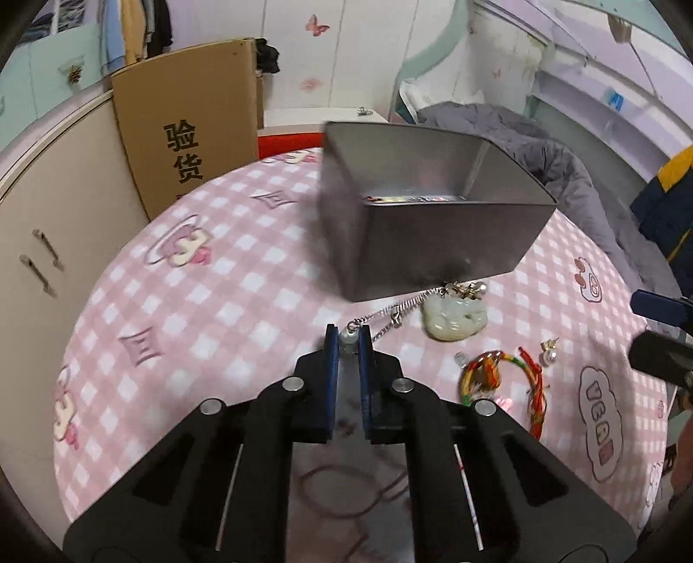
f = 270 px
Query: So how far away from us is the spot at 317,323 in this picture, in m? Round it. Reply in plain English.
Result: The spot at 317,323 is at a depth of 0.14 meters.
Query: Of the two, the spot at 314,431 and the spot at 455,178, which is closest to the camera? Reply in plain English.
Result: Weighing the spot at 314,431 against the spot at 455,178 for camera distance, the nearer is the spot at 314,431.
Query: Does the gap between the lens and the spot at 398,247 exceed 0.06 meters?
Result: yep
Query: Depth to the spot at 344,219, please. [m] Round it. Reply in plain English.
Result: In camera coordinates, the spot at 344,219 has a depth of 0.13 meters.
Query: How far back from the lens is the spot at 409,168, in m? Round it. Reply in plain English.
Result: Along the camera's viewing axis, the spot at 409,168 is 0.20 meters out.
